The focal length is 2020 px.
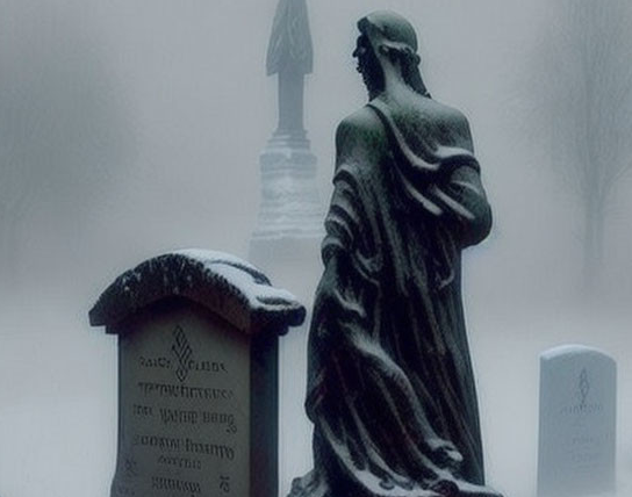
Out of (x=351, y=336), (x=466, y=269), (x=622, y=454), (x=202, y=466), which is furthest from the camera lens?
(x=466, y=269)

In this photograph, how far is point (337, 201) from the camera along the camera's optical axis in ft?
26.4

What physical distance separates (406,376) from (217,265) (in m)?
1.65

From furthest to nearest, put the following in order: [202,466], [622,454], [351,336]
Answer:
[622,454], [202,466], [351,336]

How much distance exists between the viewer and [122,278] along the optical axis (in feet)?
32.3

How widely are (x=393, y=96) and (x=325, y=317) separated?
3.15 ft

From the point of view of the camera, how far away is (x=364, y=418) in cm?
793

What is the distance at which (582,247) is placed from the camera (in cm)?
4756

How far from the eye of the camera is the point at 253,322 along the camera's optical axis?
8981 mm

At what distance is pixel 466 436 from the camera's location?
8.07 m

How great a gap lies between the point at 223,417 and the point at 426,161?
71.0 inches

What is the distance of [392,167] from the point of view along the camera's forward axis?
26.6 feet

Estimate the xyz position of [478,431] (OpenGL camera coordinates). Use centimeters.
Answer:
(65, -74, -812)

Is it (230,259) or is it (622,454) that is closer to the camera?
(230,259)

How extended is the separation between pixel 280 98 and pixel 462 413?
106ft

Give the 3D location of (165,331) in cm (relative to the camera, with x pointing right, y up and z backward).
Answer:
(-71, -39, -962)

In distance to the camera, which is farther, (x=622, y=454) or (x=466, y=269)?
(x=466, y=269)

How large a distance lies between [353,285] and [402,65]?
3.28ft

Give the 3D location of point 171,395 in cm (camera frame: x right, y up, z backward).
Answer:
(-68, -69, -955)

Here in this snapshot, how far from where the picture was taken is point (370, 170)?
8.06 meters

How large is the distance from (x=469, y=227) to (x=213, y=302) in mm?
1608

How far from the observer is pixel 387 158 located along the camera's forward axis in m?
8.09
